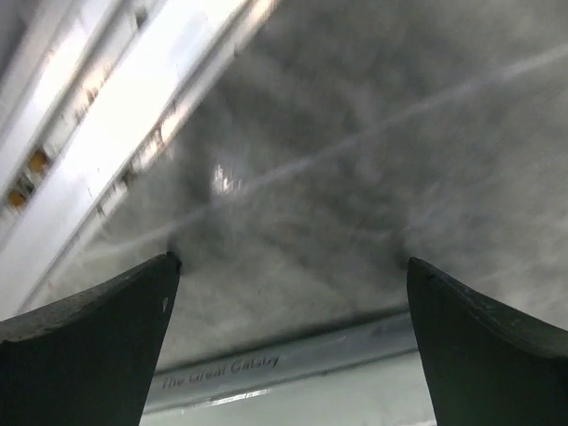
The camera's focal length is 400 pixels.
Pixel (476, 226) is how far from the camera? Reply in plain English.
Around 14.3 cm.
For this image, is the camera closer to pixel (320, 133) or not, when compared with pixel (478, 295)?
no
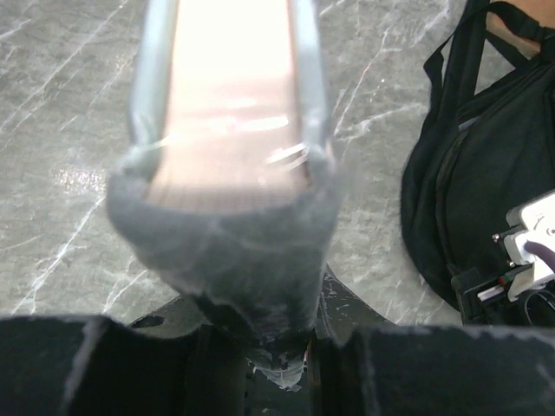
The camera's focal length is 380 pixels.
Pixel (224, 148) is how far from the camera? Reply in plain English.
Around 7.5 cm.
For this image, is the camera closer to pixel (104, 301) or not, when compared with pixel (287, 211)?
no
